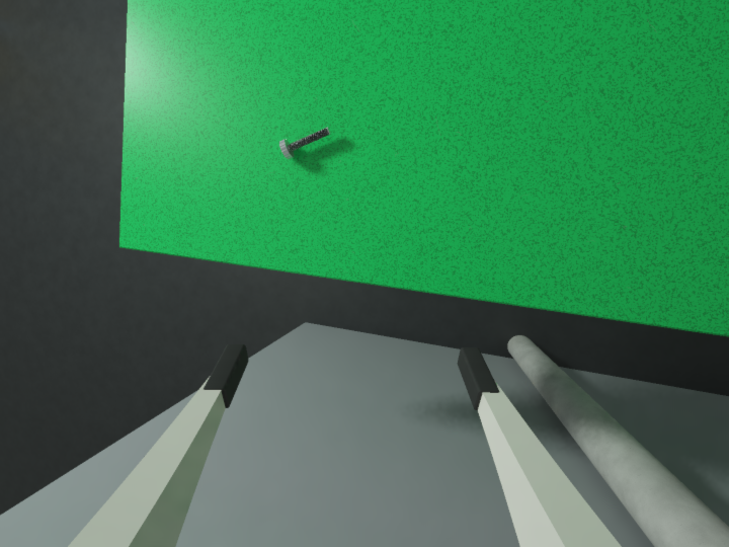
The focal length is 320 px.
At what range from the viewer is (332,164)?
42.4cm

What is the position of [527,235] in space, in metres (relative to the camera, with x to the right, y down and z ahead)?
(0.194, -0.045, 0.387)

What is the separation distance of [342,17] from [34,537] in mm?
729

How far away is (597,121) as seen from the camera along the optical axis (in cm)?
36.2

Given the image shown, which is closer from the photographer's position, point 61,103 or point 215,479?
point 215,479

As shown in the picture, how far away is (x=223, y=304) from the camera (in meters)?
1.480

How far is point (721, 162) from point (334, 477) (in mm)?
652

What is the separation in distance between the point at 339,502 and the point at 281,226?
41.7 cm

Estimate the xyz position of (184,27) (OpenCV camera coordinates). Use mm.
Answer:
(-248, -339, 448)

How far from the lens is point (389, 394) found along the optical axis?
2.771 ft

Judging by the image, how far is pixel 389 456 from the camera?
604 millimetres

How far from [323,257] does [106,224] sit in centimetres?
165.1

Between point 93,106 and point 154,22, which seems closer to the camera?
point 154,22

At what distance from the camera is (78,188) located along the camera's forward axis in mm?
1578

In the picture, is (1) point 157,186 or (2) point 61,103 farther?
(2) point 61,103

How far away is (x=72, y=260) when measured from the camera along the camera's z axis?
5.326 ft

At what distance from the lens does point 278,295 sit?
1423mm
